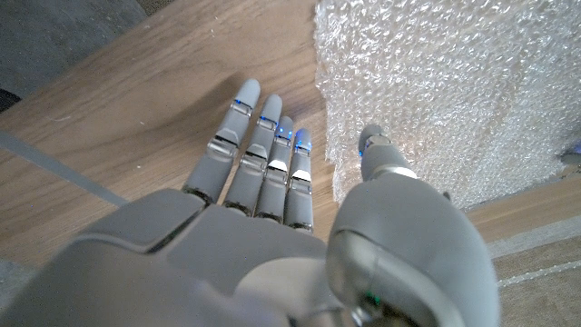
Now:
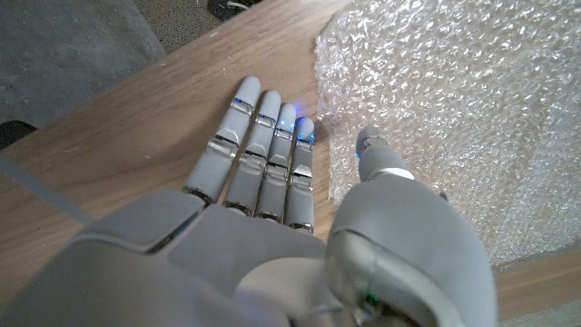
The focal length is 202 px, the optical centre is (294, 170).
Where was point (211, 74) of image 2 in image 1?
[199, 36]
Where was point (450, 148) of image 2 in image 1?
[435, 109]
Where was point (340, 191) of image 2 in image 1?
[329, 149]
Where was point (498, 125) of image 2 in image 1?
[480, 87]
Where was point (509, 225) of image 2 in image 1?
[480, 174]
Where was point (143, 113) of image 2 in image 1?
[133, 79]
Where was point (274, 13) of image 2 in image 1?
out of view
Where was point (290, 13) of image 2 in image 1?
out of view
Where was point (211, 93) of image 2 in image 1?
[201, 56]
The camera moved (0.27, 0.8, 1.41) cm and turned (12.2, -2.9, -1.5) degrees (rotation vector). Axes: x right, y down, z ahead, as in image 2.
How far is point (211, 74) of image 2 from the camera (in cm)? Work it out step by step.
Same point in image 1: (199, 36)
Lens distortion: small, but non-square pixels can throw off triangulation
Depth by eye: about 14.5 cm
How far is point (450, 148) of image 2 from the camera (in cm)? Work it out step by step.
Same point in image 1: (435, 109)
Lens distortion: small
With the camera's turn undone = (435, 109) rotated by (-12.2, 2.9, 1.5) degrees = (446, 156)
Parallax in y = 156 - 148 = 8 px, too small to triangulate
Depth by eye: about 20.3 cm
